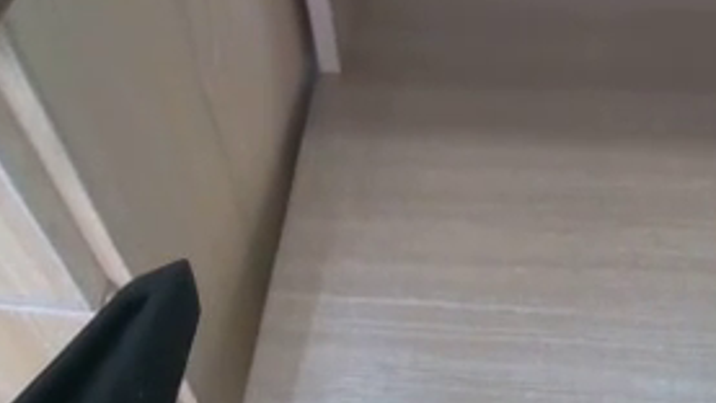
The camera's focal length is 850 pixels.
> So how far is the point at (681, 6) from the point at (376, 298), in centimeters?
approx 33.5cm
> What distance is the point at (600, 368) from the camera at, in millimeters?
It's roughly 443mm from the lens.
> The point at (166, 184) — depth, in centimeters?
It's roughly 40.4cm from the lens.
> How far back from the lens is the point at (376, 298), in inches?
Estimated at 19.1in.
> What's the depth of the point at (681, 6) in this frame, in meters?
About 0.635m.
